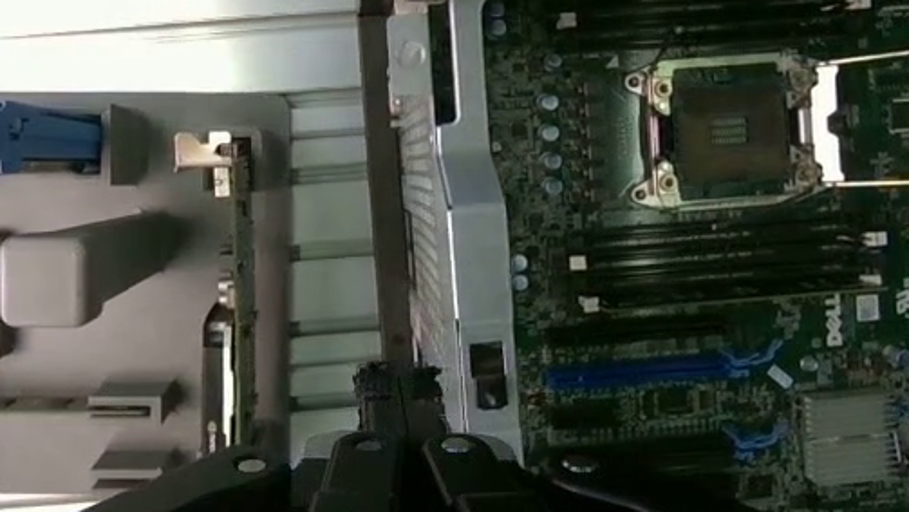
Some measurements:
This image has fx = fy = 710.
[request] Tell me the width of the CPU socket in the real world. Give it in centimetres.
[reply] about 8.3 centimeters
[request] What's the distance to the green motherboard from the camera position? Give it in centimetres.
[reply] about 35.4 centimeters
